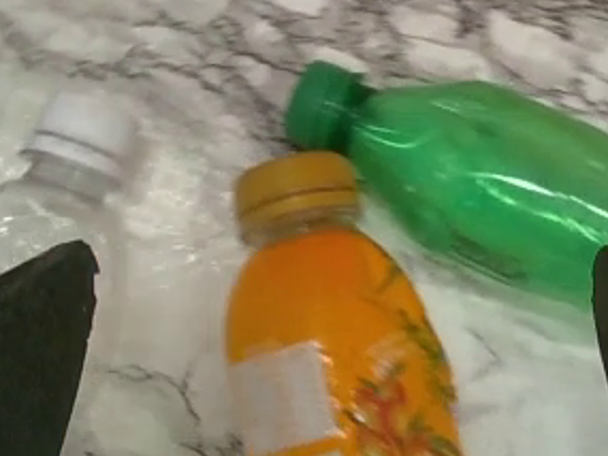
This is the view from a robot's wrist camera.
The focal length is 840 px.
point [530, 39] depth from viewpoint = 0.31 metres
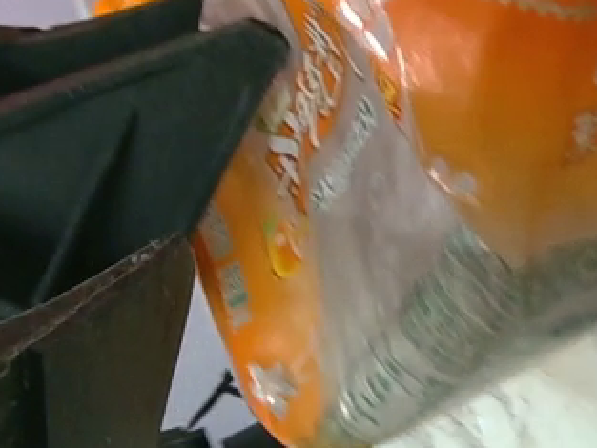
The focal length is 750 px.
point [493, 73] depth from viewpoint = 0.08 metres
